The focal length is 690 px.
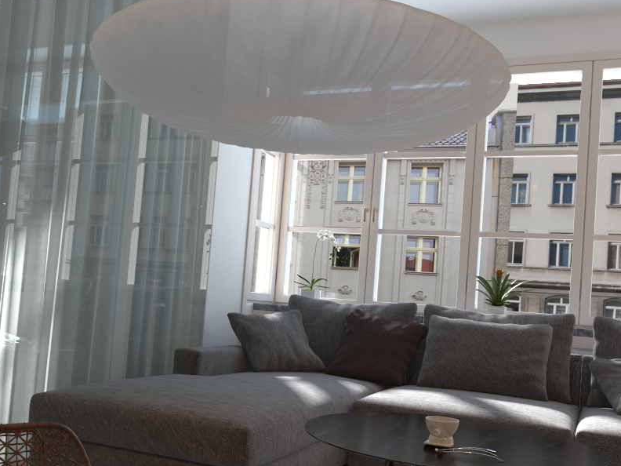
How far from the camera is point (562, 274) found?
56.5 metres

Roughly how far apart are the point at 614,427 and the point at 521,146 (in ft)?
196

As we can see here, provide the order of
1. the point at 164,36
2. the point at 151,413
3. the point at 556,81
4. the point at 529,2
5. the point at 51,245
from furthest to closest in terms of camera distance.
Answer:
the point at 556,81 > the point at 529,2 > the point at 51,245 > the point at 151,413 > the point at 164,36

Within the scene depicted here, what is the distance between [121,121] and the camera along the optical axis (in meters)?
3.42

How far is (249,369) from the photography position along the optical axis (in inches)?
155

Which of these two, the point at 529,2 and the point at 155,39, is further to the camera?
the point at 529,2

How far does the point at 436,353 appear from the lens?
3708 mm

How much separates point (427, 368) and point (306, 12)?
2339mm

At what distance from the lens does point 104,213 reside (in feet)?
10.9

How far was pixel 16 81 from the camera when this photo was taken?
9.22 ft

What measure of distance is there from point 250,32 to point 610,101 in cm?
5982

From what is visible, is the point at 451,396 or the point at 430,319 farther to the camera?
the point at 430,319

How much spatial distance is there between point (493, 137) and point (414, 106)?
197 ft

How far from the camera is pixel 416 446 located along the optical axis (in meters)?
1.81

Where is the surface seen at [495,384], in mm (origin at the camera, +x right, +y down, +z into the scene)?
(943, 776, 3526)

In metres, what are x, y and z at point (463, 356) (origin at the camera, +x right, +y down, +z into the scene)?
(0.81, 0.65, 3.64)

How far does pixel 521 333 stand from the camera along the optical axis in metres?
3.64

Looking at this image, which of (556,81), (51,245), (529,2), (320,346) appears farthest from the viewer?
(556,81)

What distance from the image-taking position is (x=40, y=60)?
2.93m

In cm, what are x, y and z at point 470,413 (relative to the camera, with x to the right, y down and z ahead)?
(70, 78, 299)

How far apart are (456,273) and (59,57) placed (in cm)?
5881

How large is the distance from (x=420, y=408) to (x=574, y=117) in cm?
5904

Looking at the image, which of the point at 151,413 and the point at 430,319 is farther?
the point at 430,319
